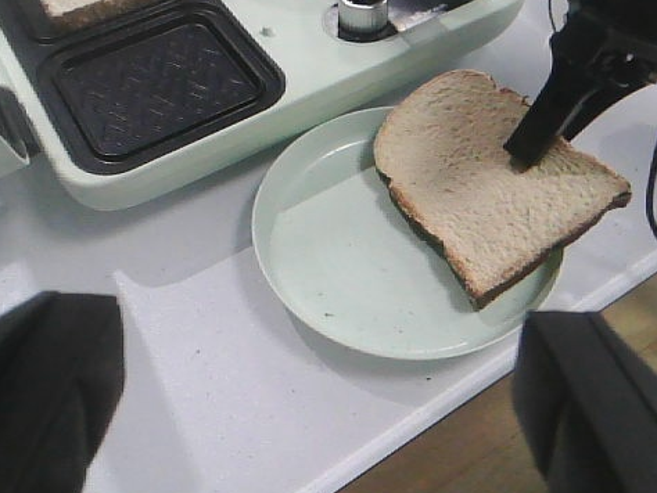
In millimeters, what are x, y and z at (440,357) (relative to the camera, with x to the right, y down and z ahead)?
(58, 58, 362)

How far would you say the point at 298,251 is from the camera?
413mm

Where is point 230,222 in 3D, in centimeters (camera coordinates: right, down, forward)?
(-6.2, -1.5, 43.2)

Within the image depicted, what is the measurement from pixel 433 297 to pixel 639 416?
0.31 meters

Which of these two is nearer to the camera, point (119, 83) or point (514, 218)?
point (514, 218)

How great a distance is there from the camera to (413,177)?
42.5 centimetres

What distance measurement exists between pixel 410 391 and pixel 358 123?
18.3 cm

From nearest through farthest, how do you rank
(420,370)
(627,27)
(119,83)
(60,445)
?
(60,445) < (627,27) < (420,370) < (119,83)

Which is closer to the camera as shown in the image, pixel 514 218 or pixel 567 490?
pixel 567 490

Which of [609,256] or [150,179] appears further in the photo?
[609,256]

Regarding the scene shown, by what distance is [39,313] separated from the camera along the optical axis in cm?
10.0

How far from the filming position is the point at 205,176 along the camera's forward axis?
0.45 metres

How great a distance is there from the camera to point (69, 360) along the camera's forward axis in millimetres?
91

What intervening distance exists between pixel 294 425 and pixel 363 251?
0.366 feet

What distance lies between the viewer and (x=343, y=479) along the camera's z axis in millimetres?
347

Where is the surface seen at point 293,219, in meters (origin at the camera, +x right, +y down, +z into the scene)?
(-0.022, -0.017, 0.425)

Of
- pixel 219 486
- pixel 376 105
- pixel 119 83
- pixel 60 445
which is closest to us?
pixel 60 445

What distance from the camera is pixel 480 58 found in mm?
515

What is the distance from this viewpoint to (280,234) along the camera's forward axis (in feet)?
1.37

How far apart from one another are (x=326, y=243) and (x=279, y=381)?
0.09 meters

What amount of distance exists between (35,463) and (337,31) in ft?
1.34

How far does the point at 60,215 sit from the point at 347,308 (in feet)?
0.65

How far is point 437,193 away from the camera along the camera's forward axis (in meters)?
0.42
